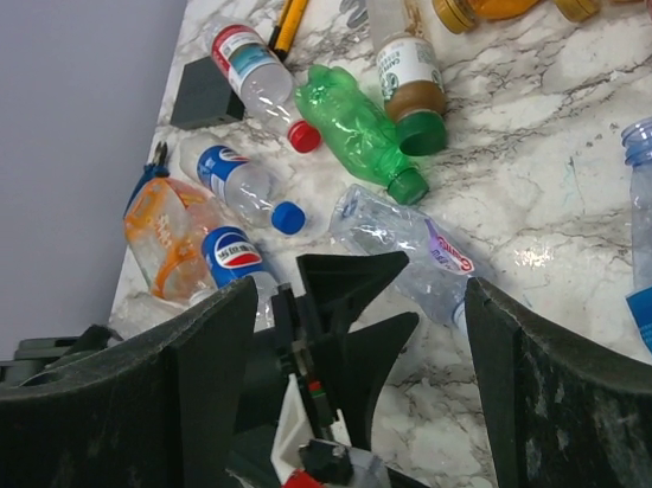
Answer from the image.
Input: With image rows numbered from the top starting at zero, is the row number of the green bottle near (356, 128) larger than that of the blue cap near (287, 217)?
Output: no
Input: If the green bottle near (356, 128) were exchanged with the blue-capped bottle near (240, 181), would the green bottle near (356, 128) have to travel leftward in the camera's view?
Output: yes
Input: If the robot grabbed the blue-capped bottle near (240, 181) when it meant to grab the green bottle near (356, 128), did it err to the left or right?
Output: left
